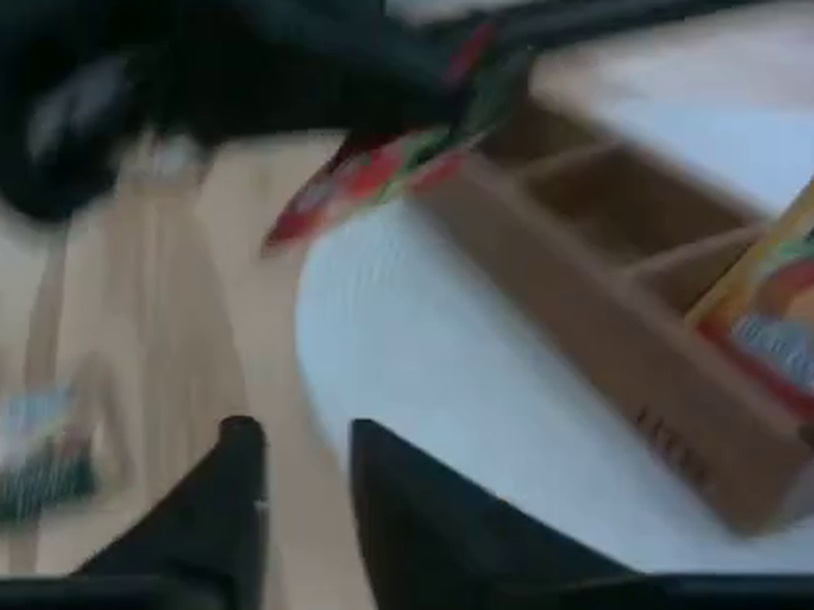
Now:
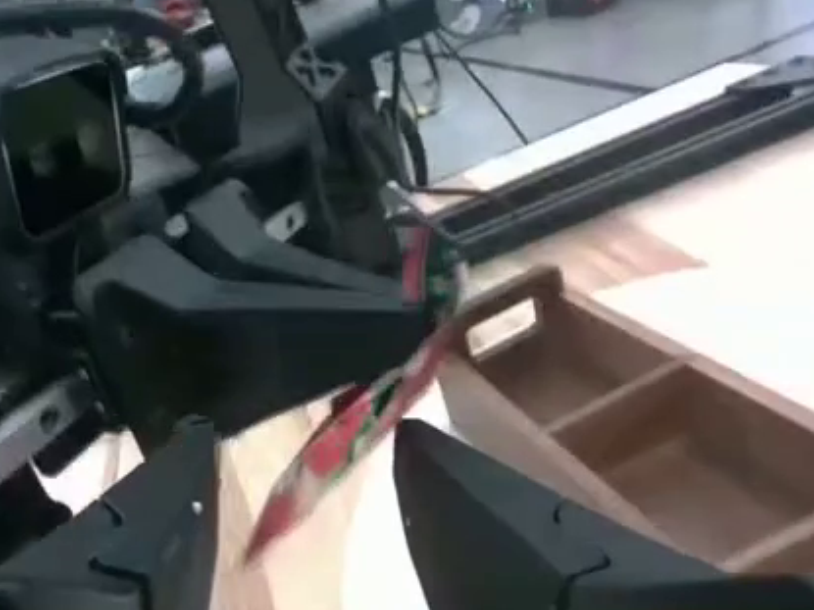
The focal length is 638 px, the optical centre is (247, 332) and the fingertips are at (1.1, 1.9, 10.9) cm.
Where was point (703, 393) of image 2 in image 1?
[630, 167]
